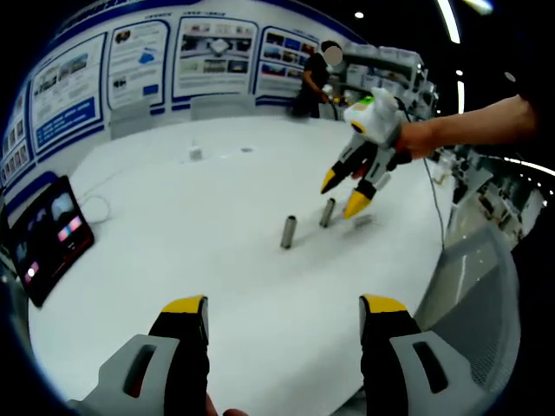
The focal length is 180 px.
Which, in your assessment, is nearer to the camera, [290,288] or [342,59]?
[290,288]

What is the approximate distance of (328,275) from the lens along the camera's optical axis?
245 mm

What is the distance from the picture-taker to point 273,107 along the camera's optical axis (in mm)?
2276

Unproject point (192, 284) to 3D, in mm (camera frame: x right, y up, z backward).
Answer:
(-112, -92, -203)

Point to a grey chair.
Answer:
[486,277]

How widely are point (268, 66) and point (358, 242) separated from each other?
2.453 metres

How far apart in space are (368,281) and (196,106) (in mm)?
1117

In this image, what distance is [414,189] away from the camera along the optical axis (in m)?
0.558

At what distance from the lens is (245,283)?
8.62 inches

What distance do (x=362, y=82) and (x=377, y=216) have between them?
106.58 inches

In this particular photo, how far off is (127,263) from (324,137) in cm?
91.9

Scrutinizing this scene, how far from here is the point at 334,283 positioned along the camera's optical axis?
0.234 meters

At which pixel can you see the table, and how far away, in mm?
(269, 156), 541 mm

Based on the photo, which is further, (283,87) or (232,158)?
(283,87)

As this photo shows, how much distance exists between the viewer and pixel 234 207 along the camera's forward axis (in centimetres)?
33.3

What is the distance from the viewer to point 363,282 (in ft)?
0.783

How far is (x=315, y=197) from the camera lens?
39.8cm

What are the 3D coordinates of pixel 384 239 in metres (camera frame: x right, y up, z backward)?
(0.204, -0.053, -0.319)

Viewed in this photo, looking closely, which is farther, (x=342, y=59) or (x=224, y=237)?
(x=342, y=59)
